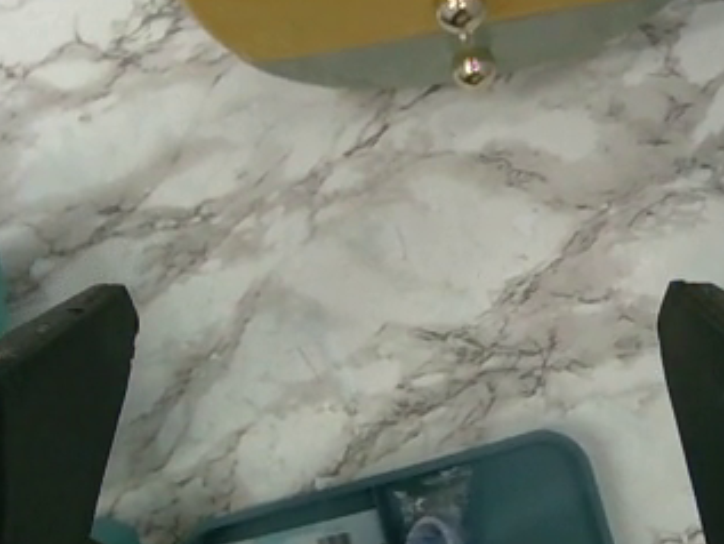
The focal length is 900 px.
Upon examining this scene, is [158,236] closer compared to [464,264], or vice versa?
[464,264]

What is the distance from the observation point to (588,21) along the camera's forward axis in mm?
424

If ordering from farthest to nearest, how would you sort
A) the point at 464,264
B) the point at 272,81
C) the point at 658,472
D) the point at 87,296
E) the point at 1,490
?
the point at 272,81 > the point at 464,264 > the point at 658,472 > the point at 87,296 > the point at 1,490

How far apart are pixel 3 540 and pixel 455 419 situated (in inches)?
15.40

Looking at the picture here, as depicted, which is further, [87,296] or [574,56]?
[574,56]

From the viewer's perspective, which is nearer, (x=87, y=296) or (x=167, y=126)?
(x=87, y=296)

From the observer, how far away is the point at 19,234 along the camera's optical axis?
0.552m

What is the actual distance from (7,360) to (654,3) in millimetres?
380

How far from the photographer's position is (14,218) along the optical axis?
0.555 meters

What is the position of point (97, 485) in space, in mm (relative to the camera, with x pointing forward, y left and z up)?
(140, 39, -31)

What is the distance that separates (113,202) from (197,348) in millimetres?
103

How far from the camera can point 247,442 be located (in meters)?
0.509

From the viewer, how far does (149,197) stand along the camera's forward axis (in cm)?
53.8

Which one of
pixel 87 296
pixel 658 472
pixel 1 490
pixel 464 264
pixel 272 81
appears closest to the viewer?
pixel 1 490

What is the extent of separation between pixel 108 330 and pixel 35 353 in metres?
0.026

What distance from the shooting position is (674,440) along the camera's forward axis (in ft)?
1.517

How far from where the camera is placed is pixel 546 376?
47.9 cm

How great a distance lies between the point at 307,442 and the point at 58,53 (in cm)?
28.4

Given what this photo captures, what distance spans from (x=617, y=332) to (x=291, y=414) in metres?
0.183

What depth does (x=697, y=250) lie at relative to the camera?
47.0 cm

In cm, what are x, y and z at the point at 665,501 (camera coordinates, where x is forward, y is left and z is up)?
(46.0, -15.6, -11.7)

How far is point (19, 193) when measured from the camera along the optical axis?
556 mm

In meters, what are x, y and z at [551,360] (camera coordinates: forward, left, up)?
(0.480, -0.102, -0.047)
